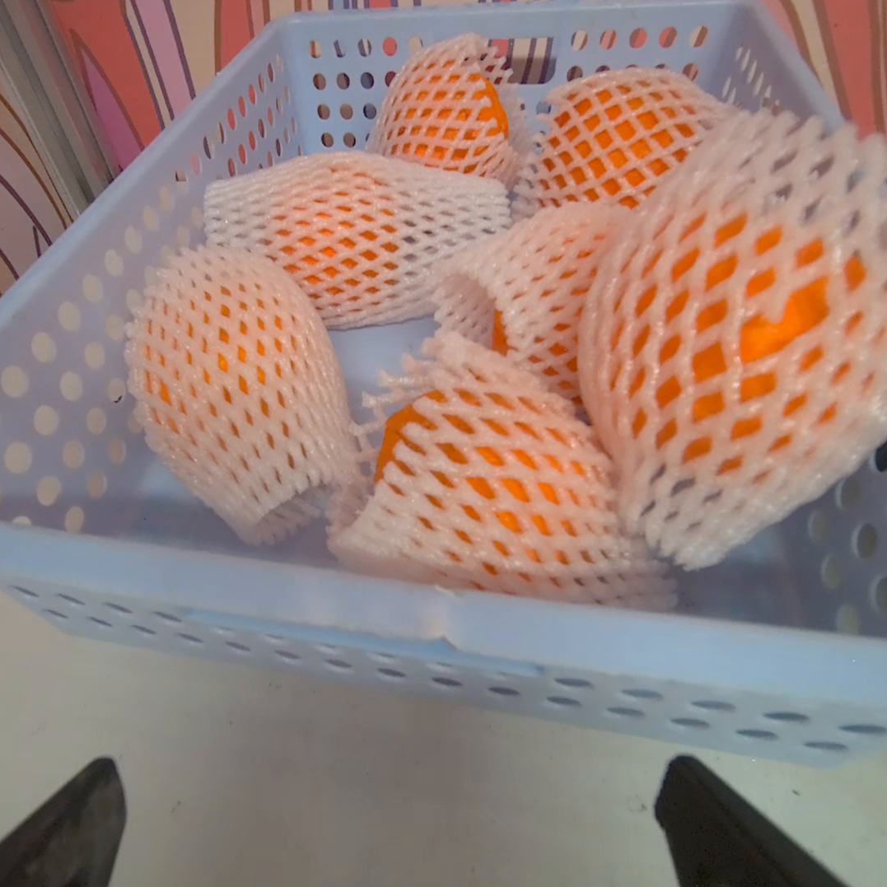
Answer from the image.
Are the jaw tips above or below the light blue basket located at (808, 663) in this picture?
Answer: In the picture, the jaw tips are below the light blue basket located at (808, 663).
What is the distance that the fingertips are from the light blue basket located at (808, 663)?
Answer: Close to 2.7 inches.
